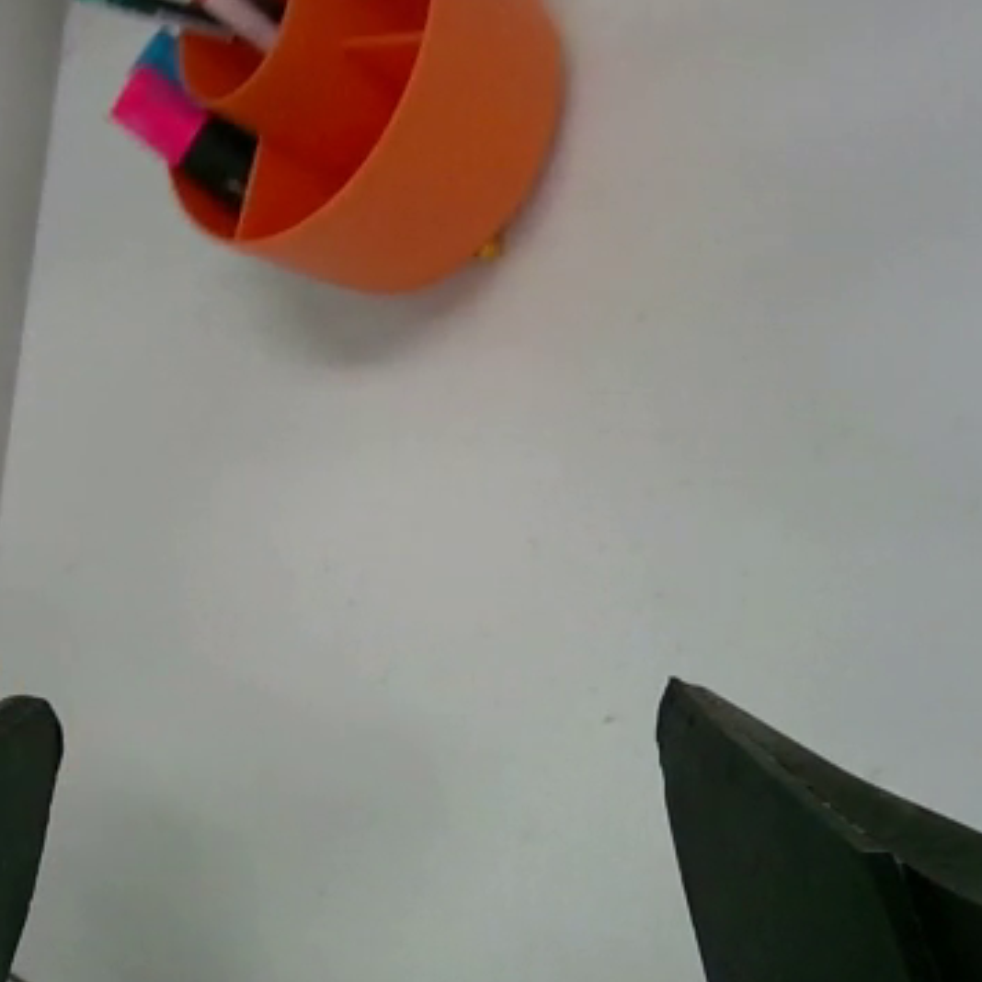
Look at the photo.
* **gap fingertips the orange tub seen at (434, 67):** 277 millimetres.
